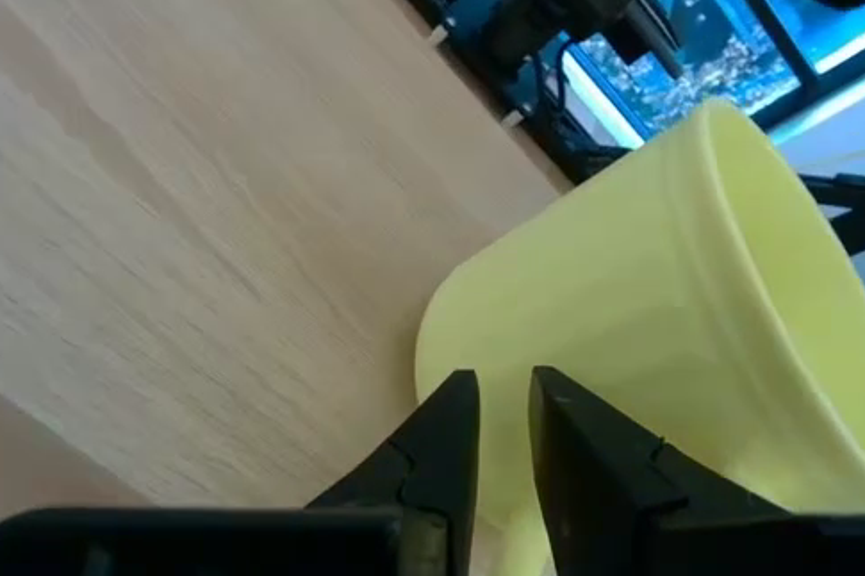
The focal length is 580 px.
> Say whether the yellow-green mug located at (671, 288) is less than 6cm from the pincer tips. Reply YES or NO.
YES
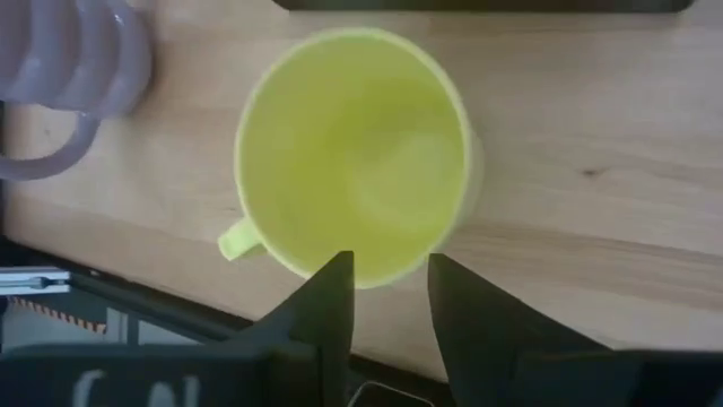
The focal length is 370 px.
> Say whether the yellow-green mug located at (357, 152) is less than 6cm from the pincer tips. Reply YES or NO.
NO
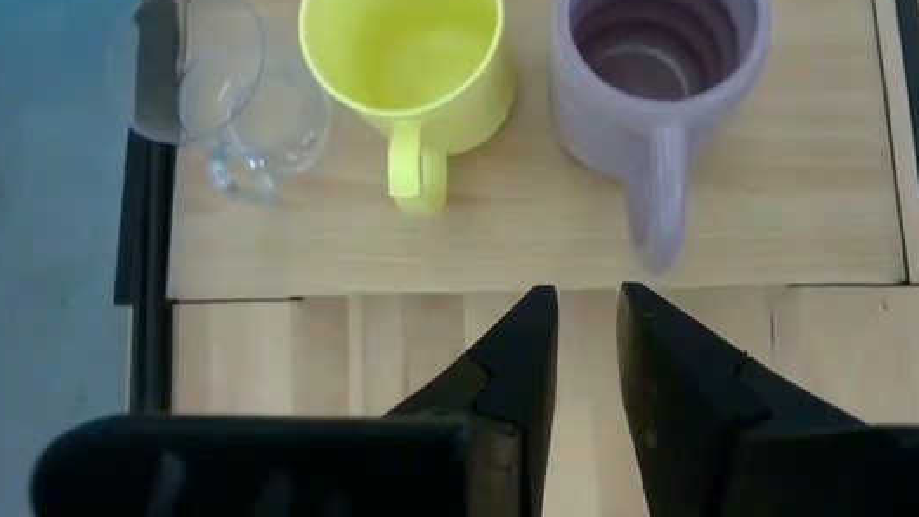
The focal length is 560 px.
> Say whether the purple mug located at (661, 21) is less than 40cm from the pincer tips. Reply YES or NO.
YES
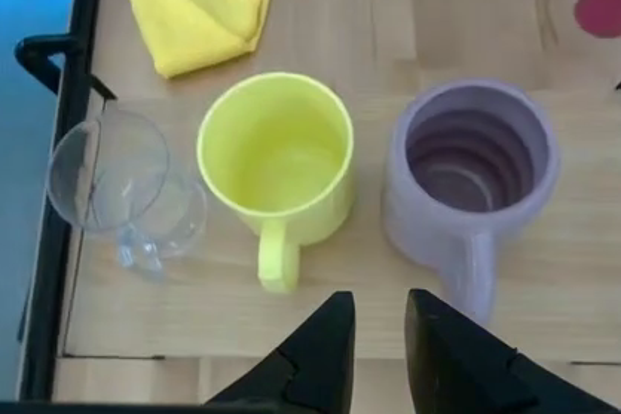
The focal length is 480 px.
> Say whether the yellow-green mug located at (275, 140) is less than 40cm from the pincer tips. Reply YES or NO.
YES
